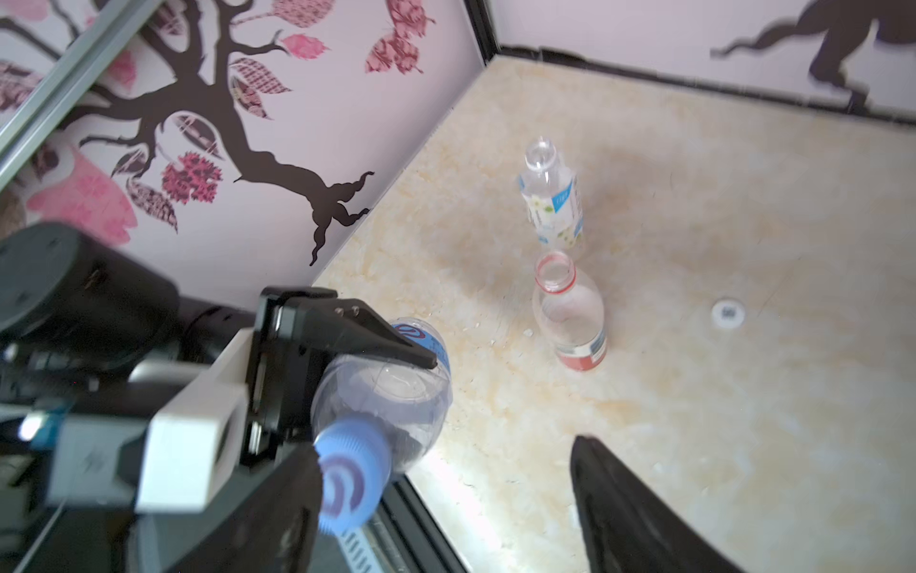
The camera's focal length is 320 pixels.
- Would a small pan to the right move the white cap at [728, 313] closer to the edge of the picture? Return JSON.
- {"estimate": "no"}
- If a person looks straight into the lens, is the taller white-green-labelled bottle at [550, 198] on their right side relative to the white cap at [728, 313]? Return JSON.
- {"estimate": "yes"}
